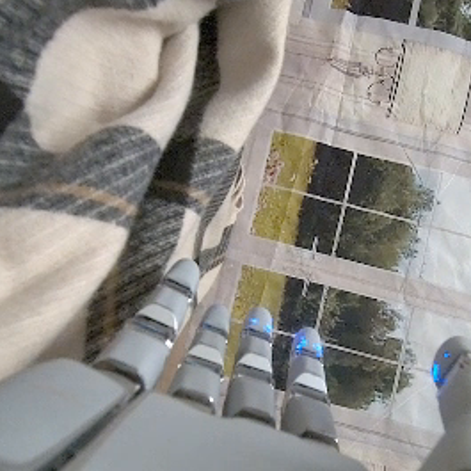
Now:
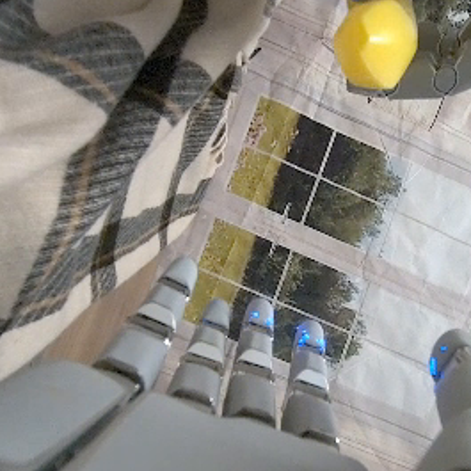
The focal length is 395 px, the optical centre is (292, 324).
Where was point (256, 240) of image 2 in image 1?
[288, 281]
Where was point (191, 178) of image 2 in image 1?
[214, 232]
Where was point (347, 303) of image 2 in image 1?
[392, 332]
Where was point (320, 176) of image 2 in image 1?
[346, 203]
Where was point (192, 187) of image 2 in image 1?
[216, 239]
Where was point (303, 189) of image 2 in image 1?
[329, 219]
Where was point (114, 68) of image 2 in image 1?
[130, 176]
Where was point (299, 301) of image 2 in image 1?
[340, 338]
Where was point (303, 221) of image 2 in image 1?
[333, 253]
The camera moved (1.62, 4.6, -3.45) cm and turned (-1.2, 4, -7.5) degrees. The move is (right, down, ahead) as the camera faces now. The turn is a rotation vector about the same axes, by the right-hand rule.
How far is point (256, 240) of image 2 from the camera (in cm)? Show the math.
Same point in image 1: (288, 281)
Lens distortion: small, but non-square pixels can throw off triangulation
Estimated depth ≈ 61.0 cm
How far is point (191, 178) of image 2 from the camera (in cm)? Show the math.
Same point in image 1: (214, 232)
Lens distortion: small, but non-square pixels can throw off triangulation
Estimated depth ≈ 52.2 cm
